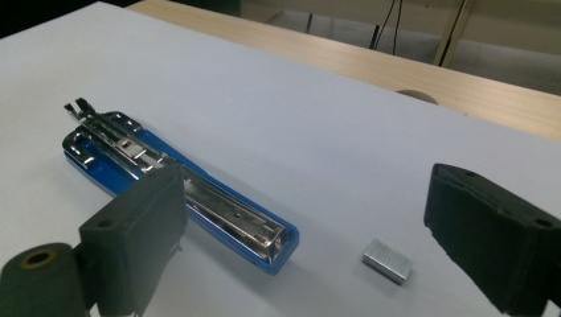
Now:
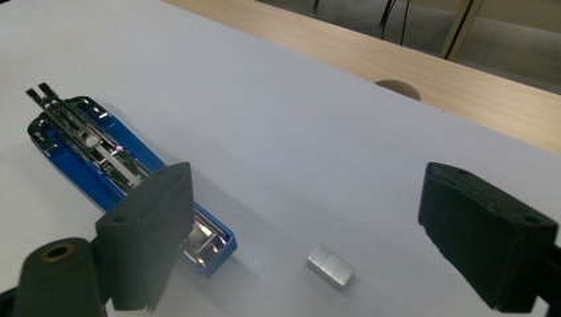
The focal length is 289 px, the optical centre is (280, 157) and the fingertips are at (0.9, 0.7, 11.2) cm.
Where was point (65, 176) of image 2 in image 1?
[103, 187]
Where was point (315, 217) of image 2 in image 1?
[363, 215]
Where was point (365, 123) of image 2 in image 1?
[394, 127]
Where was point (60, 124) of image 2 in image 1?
[99, 136]
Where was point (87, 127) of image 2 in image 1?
[128, 137]
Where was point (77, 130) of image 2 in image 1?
[117, 140]
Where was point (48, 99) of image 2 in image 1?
[84, 114]
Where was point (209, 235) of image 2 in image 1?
[275, 230]
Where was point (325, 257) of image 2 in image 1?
[382, 252]
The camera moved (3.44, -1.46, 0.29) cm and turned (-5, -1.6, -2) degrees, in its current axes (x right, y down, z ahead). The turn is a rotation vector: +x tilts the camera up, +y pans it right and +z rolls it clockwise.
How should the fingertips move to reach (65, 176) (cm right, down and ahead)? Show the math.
Match in image 1: (103, 187)
Lens distortion: small
With the camera's turn undone = (103, 187) rotated by (5, 1.6, 2) degrees = (114, 155)
Parallax in x = 114 - 65 = 49 px
Pixels from centre = 114 - 280 = -166 px
Depth = (focal length × move right - pixels from centre × move ahead) / parallax = (289 × 3.44 - (-166) × 0.29) / 49 = (994.16 - (-48.14)) / 49 = 1042.3 / 49 = 21.3 cm
Right of the camera = (x - centre x) × depth / focal length = (65 - 280) × 21.3 / 289 = -15.8 cm
Down from the camera = (y - centre y) × depth / focal length = (176 - 157) × 21.3 / 289 = 1.4 cm
Offset = (right, down, depth) - fingertips = (-15.8, 1.4, 21.3) - (0.9, 0.7, 11.2) = (-16.7, 0.7, 10.1) cm
Between the fingers? no
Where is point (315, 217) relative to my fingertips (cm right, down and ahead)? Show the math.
Match in image 1: (363, 215)
Lens distortion: small
With the camera's turn undone = (363, 215) rotated by (5, 1.6, 2) degrees = (369, 192)
Parallax in x = 369 - 315 = 54 px
Pixels from centre = 369 - 280 = 89 px
Depth = (focal length × move right - pixels from centre × move ahead) / parallax = (289 × 3.44 - 89 × 0.29) / 54 = (994.16 - 25.81) / 54 = 968.35 / 54 = 17.9 cm
Right of the camera = (x - centre x) × depth / focal length = (315 - 280) × 17.9 / 289 = 2.2 cm
Down from the camera = (y - centre y) × depth / focal length = (217 - 157) × 17.9 / 289 = 3.7 cm
Offset = (right, down, depth) - fingertips = (2.2, 3.7, 17.9) - (0.9, 0.7, 11.2) = (1.3, 3.0, 6.7) cm
Between the fingers? no
